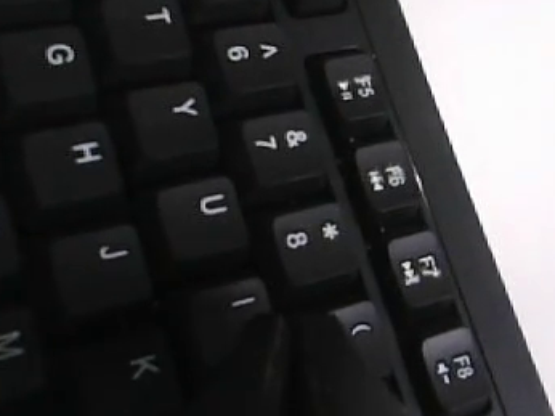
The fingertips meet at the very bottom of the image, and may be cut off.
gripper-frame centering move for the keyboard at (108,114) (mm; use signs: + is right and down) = [-32, -37]
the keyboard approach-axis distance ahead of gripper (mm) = 37
